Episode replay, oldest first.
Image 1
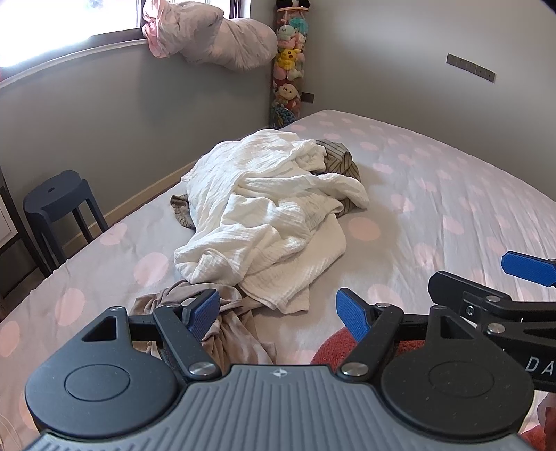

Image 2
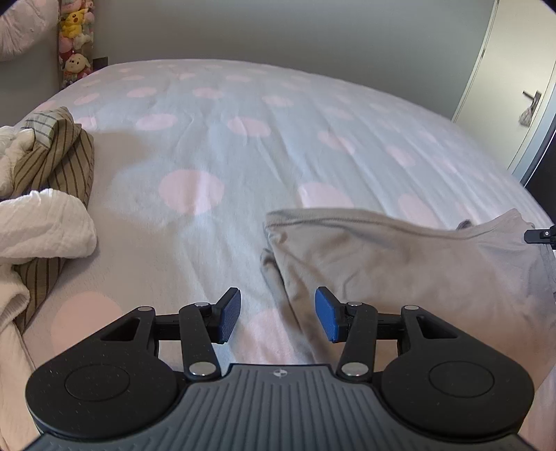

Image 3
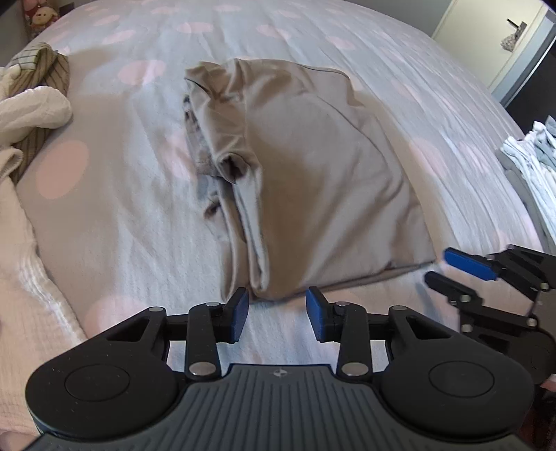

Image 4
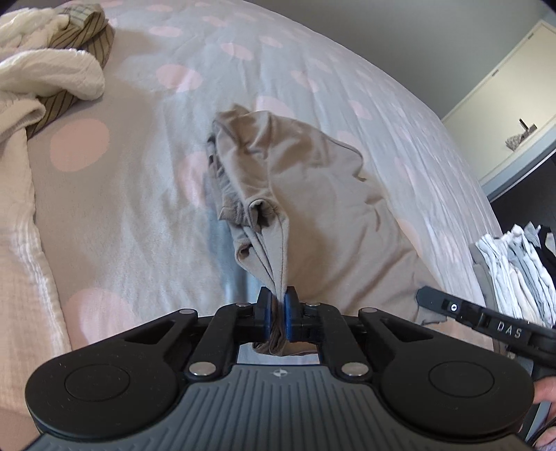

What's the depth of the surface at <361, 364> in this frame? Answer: Approximately 2.4 inches.
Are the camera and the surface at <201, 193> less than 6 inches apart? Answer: No.
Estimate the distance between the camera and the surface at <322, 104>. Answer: Approximately 17.0 inches.
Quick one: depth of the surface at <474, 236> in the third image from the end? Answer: Approximately 11.0 inches.
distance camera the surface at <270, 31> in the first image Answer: Approximately 58.0 inches.
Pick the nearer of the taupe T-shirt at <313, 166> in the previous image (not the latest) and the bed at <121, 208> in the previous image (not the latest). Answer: The bed.
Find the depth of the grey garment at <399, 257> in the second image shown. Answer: Approximately 9.0 inches.
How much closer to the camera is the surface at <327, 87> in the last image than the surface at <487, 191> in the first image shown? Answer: 8.8 inches.
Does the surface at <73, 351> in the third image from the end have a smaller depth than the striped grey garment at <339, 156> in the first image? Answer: Yes.
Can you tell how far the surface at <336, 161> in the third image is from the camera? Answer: Approximately 9.0 inches.
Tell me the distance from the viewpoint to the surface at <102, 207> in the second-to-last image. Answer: Approximately 6.9 inches.
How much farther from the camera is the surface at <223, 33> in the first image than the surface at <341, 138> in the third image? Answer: 36.6 inches.
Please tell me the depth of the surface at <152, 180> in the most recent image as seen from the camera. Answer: Approximately 8.2 inches.
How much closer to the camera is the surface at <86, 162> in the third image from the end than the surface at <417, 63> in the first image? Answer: 49.3 inches.
